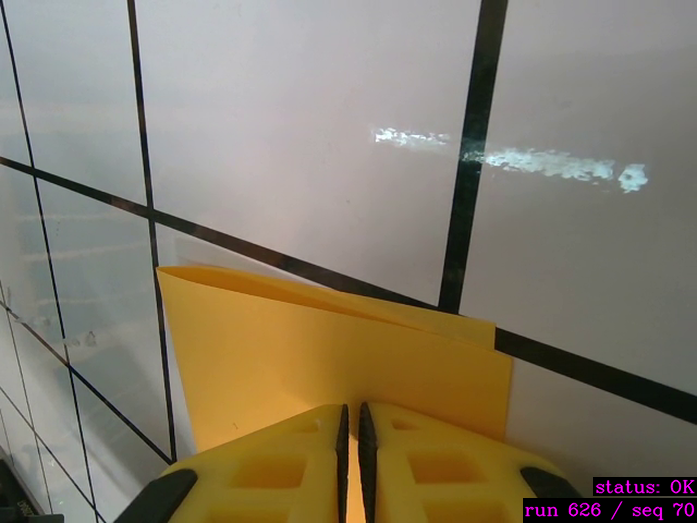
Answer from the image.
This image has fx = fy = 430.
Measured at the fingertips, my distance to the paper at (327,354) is 1.6 centimetres.
